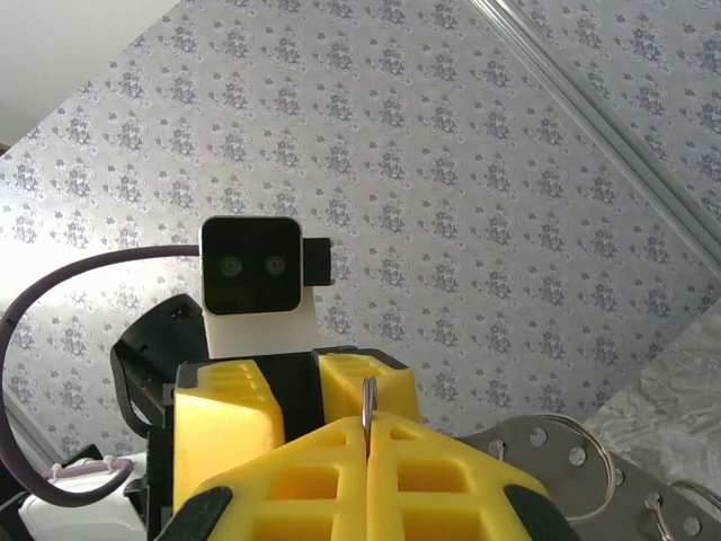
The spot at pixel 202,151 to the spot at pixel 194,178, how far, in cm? Roughly 4.7 centimetres in a straight line.
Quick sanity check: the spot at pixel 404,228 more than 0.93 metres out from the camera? No.
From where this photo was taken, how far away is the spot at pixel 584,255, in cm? The camera is 71.3 centimetres from the spot at pixel 584,255.
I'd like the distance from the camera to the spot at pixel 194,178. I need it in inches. About 28.4 inches.
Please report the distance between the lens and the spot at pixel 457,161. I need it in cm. 72.1 centimetres from the camera.
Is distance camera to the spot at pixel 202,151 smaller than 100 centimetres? Yes.
